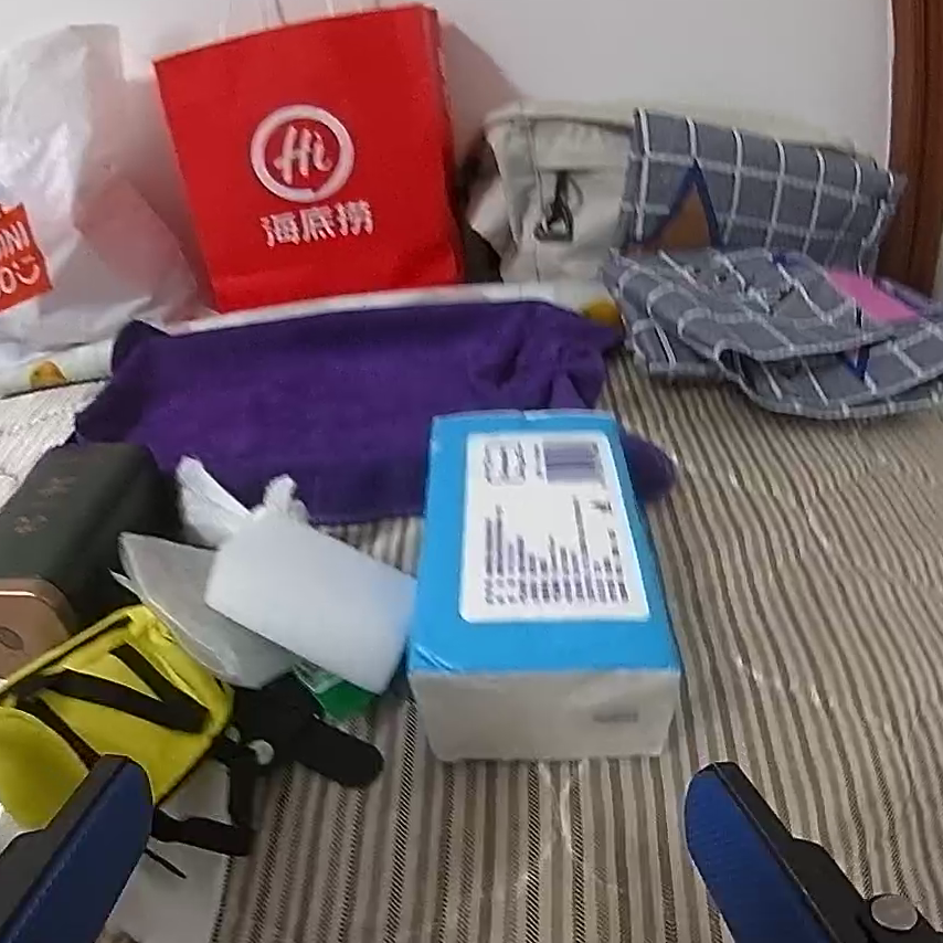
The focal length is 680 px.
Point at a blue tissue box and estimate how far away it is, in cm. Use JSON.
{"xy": [544, 576], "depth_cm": 23.9}
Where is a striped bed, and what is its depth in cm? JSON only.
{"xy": [903, 599], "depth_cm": 28.4}
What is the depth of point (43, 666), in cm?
23.1
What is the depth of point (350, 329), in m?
0.500
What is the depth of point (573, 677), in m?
0.213
